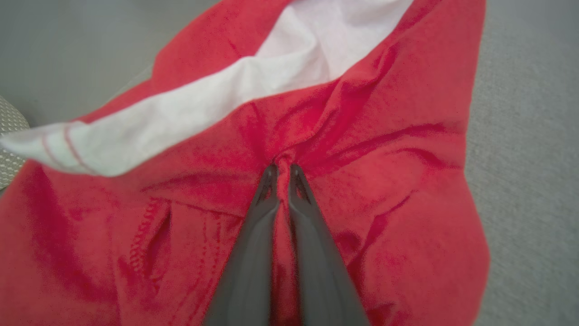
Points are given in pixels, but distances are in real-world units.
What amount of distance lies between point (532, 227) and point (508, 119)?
2.71 inches

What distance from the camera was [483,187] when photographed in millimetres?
114

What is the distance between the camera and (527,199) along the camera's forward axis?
0.366 feet

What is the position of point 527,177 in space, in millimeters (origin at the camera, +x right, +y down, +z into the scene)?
(134, 11, 117)

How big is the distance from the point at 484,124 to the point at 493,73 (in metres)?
0.06

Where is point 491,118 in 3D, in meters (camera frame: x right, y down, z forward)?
(0.128, -0.025, 0.134)

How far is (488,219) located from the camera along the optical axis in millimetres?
107

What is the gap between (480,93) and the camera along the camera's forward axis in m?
0.14

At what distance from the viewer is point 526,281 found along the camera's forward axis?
9.5cm

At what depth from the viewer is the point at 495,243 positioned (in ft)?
0.34

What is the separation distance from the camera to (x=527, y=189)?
0.375ft

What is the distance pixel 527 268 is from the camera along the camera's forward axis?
3.83 inches

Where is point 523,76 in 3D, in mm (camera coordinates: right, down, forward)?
(176, -61, 156)

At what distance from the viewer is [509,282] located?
0.10 metres

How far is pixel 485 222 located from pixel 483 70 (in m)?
0.12
